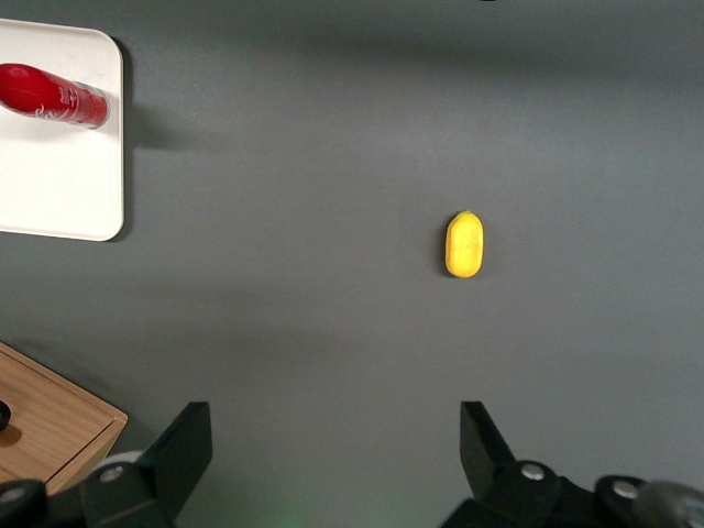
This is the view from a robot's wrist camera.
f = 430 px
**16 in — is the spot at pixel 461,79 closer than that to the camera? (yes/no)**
no

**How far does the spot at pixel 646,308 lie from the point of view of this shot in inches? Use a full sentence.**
The camera sees the spot at pixel 646,308 at a depth of 24.0 in.

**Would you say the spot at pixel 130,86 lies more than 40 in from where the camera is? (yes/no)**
no

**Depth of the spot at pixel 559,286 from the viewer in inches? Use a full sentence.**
From the viewpoint of this photo, the spot at pixel 559,286 is 23.7 in away.

